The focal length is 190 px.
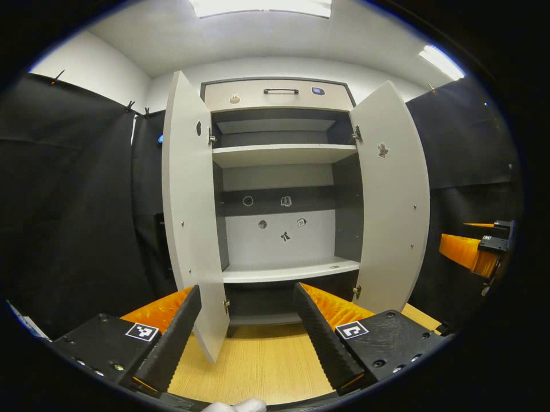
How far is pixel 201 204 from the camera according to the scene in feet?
1.27

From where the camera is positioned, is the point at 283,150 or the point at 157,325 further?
the point at 283,150

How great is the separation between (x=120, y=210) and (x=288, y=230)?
0.83 meters

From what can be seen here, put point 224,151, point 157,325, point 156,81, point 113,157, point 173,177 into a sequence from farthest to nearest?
point 156,81 → point 113,157 → point 224,151 → point 173,177 → point 157,325

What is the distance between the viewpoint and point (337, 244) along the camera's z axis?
0.77 meters

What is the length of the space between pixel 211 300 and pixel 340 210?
60.3cm

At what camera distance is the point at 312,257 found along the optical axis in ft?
2.59

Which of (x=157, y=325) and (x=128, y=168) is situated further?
(x=128, y=168)

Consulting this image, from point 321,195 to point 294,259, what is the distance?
0.34 metres

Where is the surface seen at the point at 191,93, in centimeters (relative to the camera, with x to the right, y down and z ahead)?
(-17.4, -28.9, 30.4)

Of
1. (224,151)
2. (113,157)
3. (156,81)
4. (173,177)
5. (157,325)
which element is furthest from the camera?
(156,81)

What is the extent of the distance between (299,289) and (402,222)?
1.115 ft

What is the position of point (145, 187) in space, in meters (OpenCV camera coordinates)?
(-0.702, -0.121, 0.820)

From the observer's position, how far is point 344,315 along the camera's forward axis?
3.45 inches

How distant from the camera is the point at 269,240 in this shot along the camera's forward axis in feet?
2.49

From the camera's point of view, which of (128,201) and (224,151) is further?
(128,201)

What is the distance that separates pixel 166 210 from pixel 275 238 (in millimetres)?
570

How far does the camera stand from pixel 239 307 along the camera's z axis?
1.854 ft

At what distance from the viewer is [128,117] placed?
0.70 metres

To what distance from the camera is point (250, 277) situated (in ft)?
1.66

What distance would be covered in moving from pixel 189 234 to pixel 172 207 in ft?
0.26

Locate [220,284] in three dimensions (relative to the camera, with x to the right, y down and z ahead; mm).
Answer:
(-151, 261, 470)

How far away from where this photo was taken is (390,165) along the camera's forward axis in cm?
36.9
